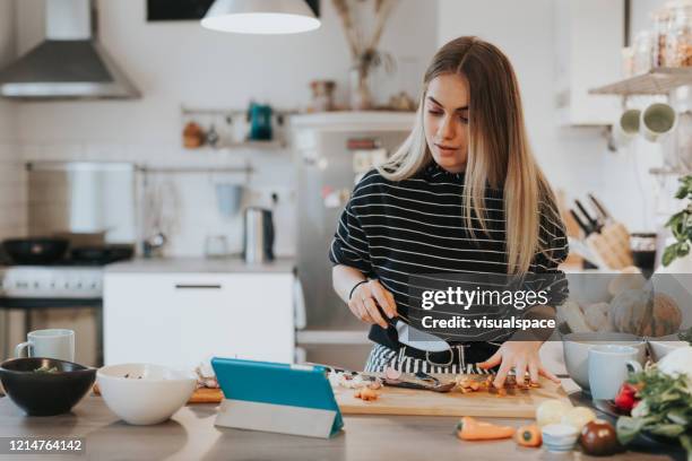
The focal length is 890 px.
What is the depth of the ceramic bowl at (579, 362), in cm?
186.1
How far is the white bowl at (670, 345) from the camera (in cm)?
184.6
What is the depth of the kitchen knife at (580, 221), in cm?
369.3
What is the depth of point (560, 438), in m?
1.505
